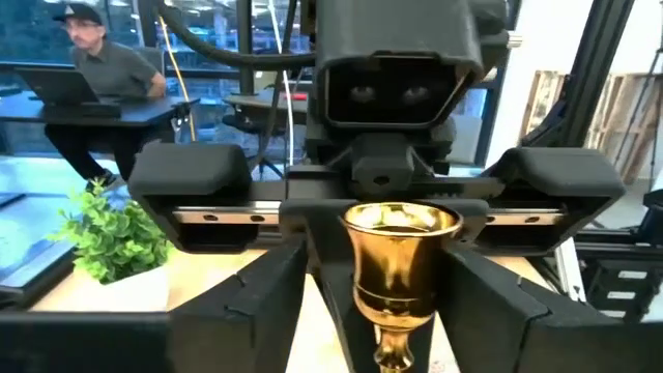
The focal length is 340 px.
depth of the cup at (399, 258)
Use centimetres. 9.1 centimetres.
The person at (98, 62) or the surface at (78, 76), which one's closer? The surface at (78, 76).
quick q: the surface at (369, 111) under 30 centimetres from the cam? Yes.
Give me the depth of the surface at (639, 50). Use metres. 2.790 metres.
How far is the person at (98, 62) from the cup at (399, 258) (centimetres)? 267.7 centimetres.
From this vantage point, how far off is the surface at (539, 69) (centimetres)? 300.3 centimetres.
